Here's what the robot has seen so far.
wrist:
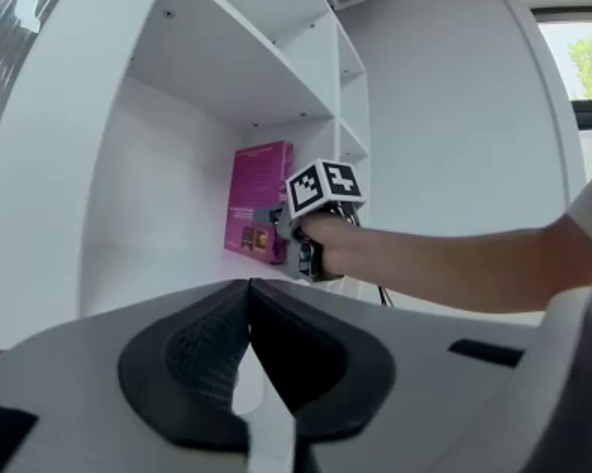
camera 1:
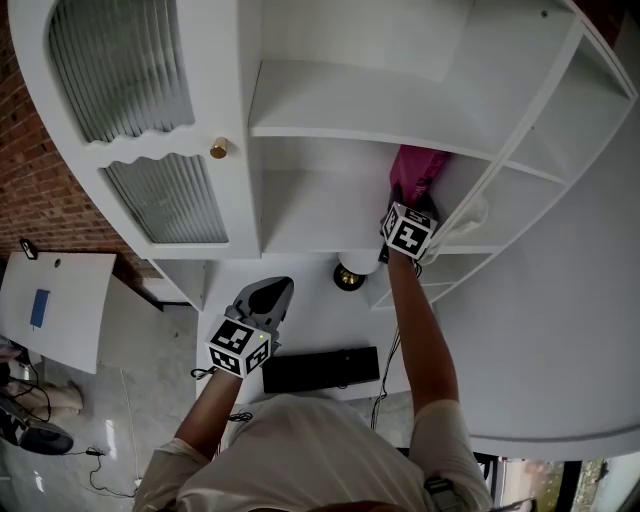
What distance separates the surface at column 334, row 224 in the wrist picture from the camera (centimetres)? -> 31.0 centimeters
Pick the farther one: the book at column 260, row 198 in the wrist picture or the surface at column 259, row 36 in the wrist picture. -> the book at column 260, row 198 in the wrist picture
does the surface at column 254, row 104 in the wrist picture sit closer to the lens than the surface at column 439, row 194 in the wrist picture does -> yes
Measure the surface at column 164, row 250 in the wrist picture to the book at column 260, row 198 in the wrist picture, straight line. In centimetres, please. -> 21.2 centimeters
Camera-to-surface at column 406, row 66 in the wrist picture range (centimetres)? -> 81.7 centimeters
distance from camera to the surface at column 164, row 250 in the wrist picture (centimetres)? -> 38.2 centimeters
